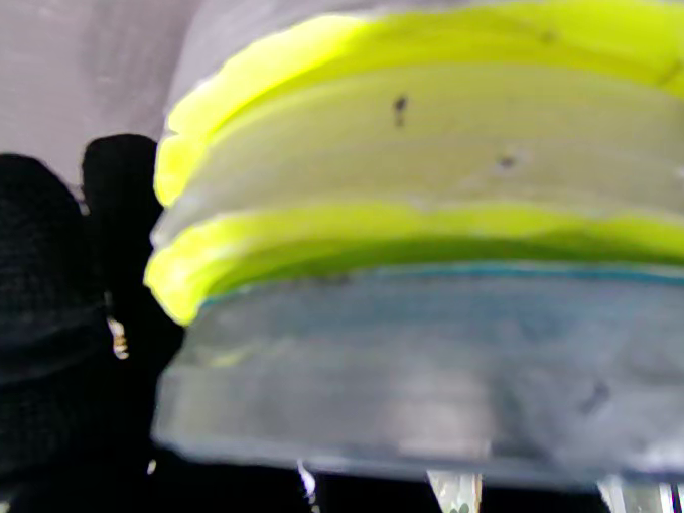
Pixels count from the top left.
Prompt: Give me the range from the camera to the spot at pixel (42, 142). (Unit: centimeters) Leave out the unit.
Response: 27.8

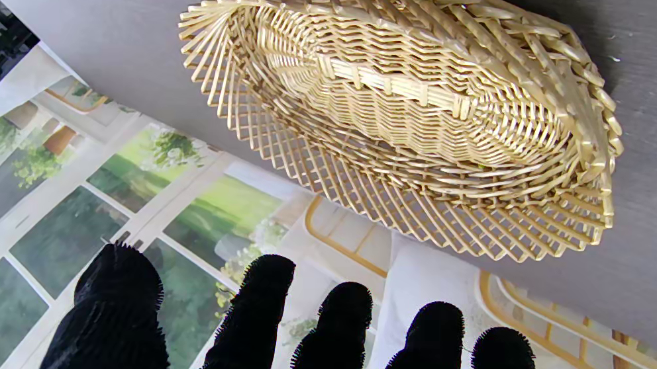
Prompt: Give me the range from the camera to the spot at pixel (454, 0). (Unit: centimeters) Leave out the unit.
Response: 18.1

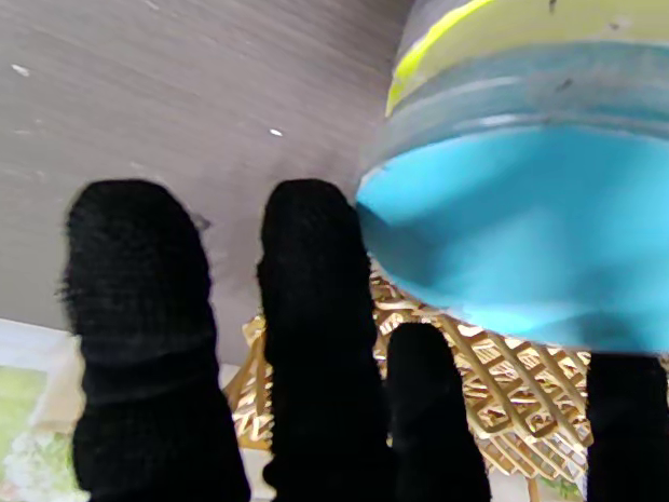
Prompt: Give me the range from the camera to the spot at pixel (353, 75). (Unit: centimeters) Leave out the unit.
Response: 15.2

